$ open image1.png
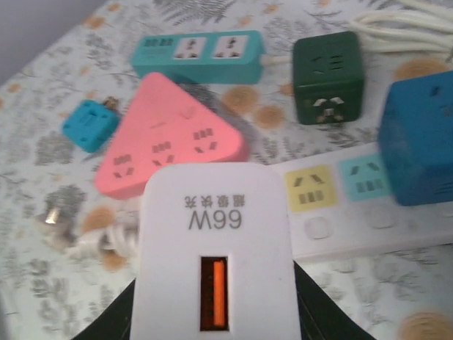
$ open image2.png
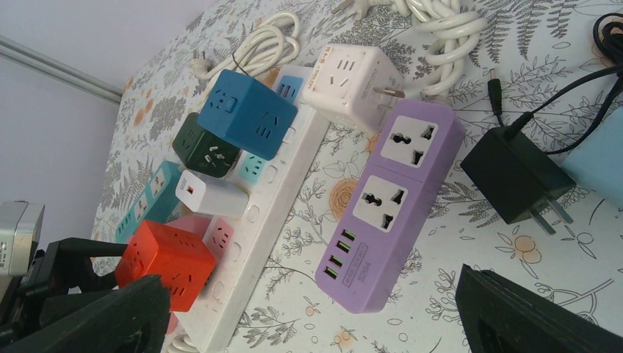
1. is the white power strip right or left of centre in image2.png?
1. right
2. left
2.
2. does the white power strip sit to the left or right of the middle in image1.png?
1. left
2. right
2.
